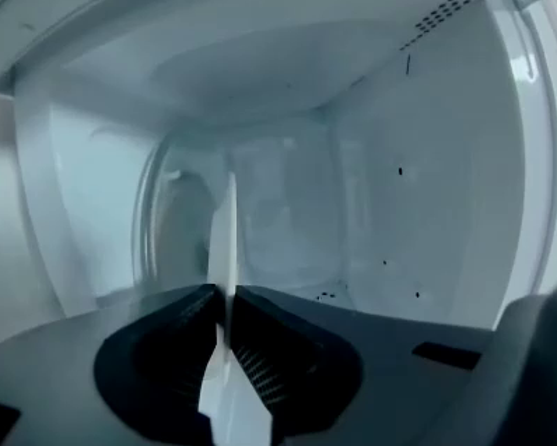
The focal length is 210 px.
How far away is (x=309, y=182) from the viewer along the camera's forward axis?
1.033 ft

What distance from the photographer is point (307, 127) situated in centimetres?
28.6

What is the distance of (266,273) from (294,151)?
198 mm

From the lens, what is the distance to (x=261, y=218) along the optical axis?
32.5cm

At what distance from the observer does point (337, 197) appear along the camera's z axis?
0.33m

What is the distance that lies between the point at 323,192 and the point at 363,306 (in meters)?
0.18

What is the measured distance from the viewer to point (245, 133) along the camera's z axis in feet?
0.90

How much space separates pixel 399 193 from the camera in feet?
0.69

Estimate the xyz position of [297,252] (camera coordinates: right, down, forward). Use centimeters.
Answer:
(3.1, 4.7, 35.0)

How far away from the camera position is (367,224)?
281 mm

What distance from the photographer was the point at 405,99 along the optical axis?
16.1 centimetres

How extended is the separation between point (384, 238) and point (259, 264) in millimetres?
188

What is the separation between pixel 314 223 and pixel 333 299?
0.436 feet

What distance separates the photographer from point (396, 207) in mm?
219

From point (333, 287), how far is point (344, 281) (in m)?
0.02

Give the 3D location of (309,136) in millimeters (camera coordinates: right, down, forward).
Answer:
(49, -122, 291)

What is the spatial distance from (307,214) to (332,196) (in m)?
0.05

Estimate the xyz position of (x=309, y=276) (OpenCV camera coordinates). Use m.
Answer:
(0.054, 0.089, 0.366)
